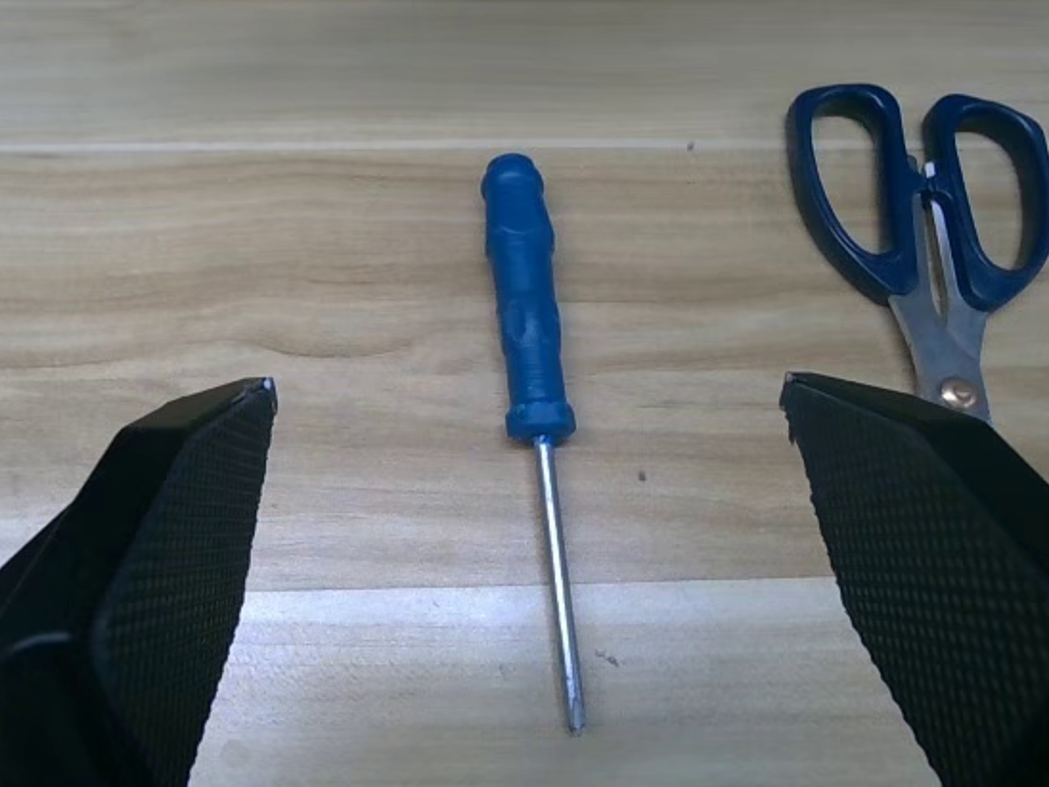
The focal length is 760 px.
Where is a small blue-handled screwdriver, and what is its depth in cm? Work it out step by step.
Location: (517, 221)
Opposite edges: (510, 155), (574, 731)
Apparent size = √((574 - 510)² + (731 - 155)²) = 580 px
True size ≈ 15.8 cm
Distance = focal length · true size / apparent size = 760 · 15.8 / 580 = 20.7 cm
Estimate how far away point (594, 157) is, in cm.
25.1
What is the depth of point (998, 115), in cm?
25.2
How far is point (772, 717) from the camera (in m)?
0.184
